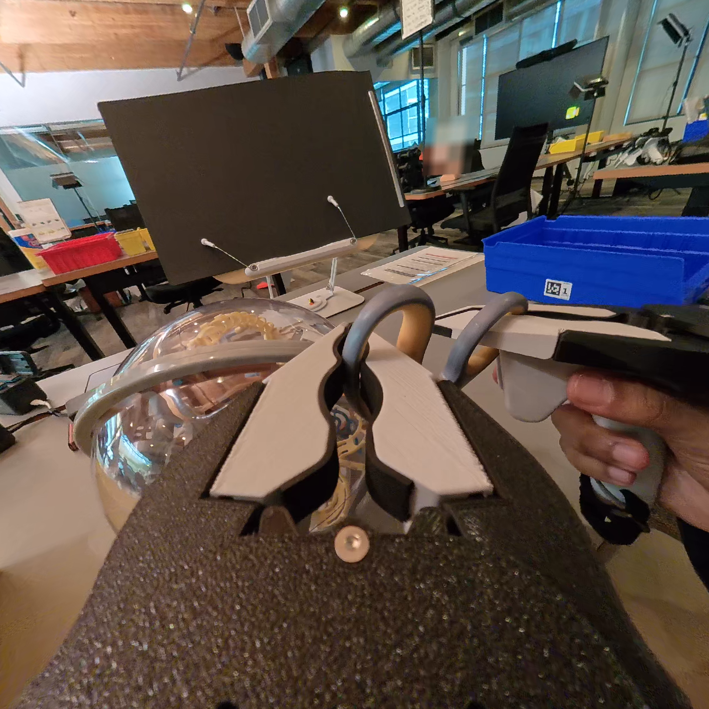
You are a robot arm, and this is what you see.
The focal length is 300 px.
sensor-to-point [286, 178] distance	53 cm
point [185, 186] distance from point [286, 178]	17 cm
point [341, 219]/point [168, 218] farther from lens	point [341, 219]
